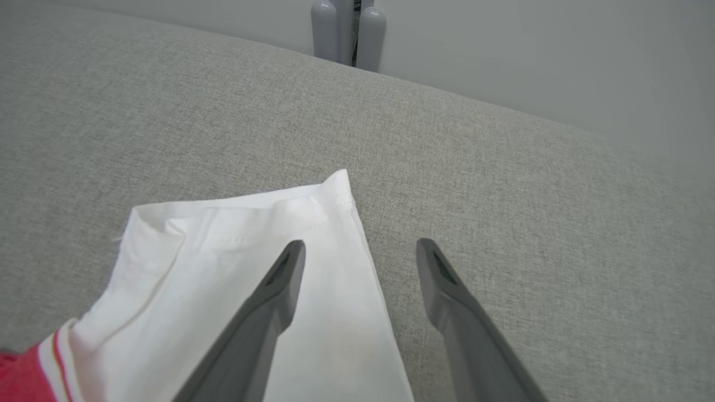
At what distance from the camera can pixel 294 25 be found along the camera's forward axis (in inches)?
16.04

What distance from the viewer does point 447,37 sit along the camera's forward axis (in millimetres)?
379

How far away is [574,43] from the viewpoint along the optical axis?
0.332 metres

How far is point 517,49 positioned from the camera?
0.364 m

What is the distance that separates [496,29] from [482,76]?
0.247ft

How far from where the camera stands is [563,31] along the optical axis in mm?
326

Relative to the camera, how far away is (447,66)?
42.0 cm

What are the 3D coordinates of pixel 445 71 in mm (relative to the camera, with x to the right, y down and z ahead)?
(142, -203, 428)

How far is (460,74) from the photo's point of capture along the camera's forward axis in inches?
16.77

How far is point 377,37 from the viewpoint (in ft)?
1.323

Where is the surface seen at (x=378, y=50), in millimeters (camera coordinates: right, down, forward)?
(37, -232, 422)

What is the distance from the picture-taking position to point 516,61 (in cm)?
37.9

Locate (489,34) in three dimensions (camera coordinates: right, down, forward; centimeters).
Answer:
(18.0, -22.1, 35.9)

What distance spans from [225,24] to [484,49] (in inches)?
15.48
